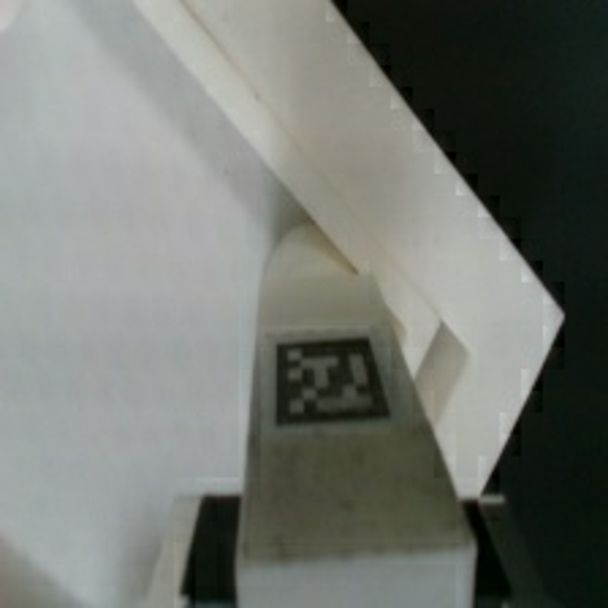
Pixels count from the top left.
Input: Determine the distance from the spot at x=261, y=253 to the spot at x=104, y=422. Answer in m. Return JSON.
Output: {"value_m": 0.067}
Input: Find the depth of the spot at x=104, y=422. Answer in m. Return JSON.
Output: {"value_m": 0.154}
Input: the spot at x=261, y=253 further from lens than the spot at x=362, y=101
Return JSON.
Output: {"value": true}
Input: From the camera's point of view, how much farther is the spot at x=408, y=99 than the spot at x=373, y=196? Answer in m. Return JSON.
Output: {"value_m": 0.024}
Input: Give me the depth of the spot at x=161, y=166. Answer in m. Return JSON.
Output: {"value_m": 0.138}
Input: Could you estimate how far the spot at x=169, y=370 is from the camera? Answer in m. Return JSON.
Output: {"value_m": 0.151}
